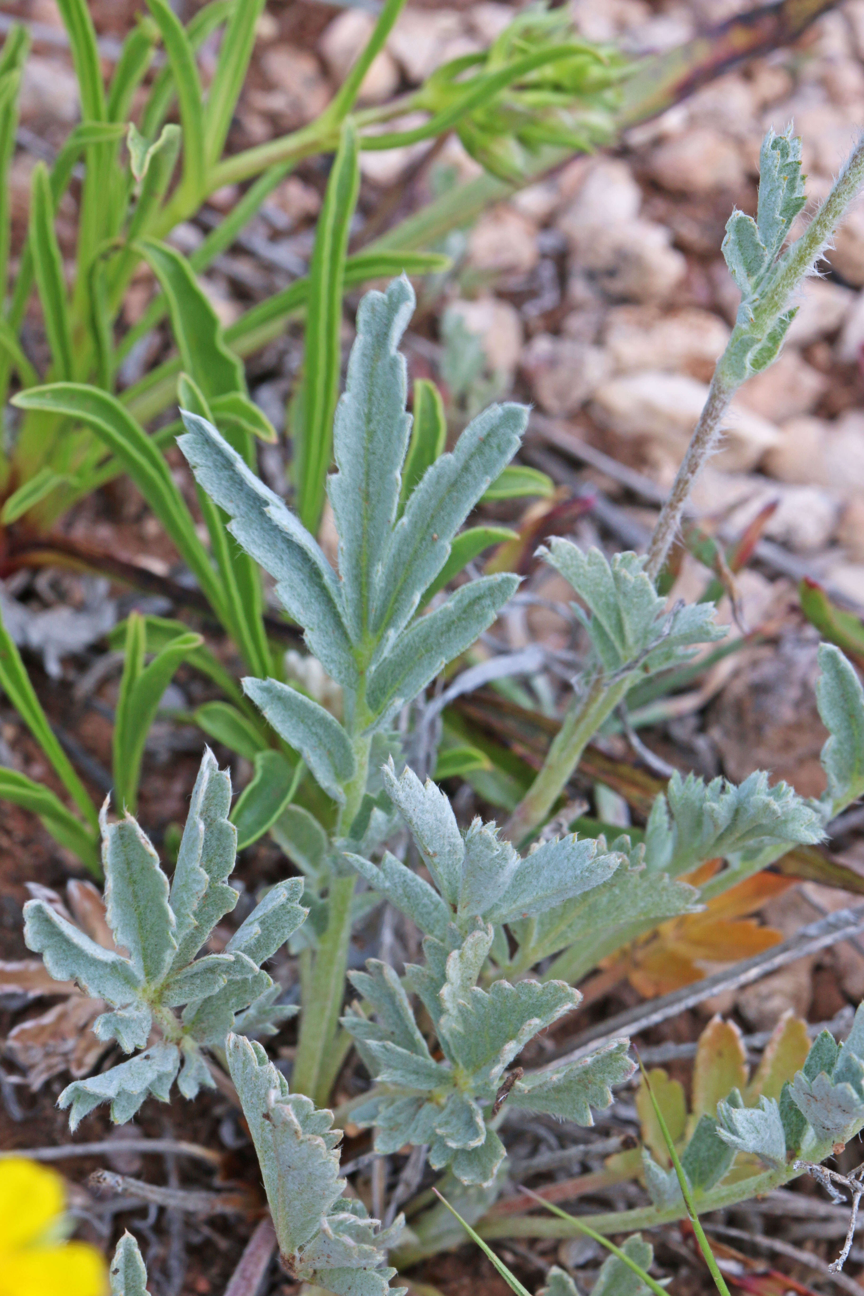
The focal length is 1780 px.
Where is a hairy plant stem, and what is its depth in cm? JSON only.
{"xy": [330, 966], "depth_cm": 18.2}
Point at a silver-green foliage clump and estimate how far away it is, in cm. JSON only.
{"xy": [170, 955], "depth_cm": 16.0}
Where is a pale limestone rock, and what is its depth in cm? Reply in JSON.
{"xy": [678, 416], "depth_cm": 29.2}
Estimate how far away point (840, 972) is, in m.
0.231
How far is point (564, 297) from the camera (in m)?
0.316
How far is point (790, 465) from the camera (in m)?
0.297
